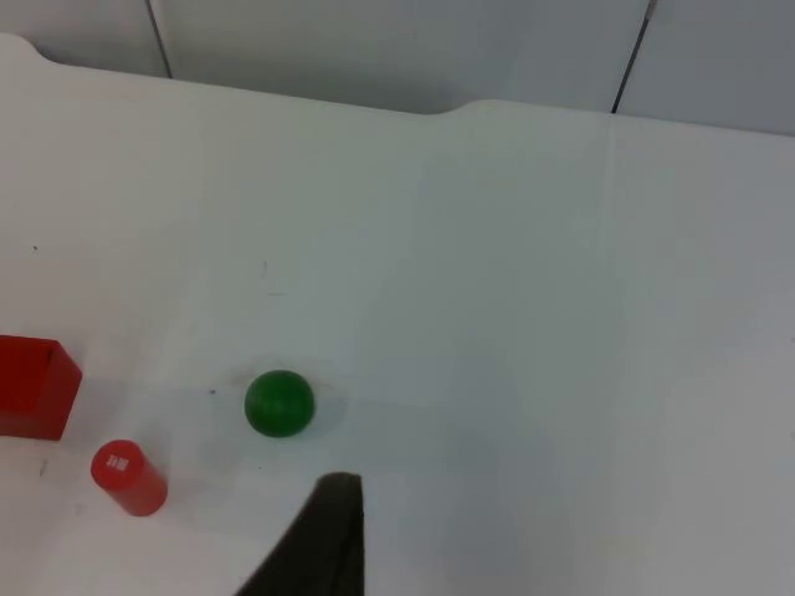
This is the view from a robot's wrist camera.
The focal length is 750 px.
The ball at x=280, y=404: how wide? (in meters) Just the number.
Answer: 0.046
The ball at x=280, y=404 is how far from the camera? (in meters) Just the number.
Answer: 0.476
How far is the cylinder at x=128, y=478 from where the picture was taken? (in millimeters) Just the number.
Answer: 424
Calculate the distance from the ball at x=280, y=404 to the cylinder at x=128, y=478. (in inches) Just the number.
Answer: 3.9
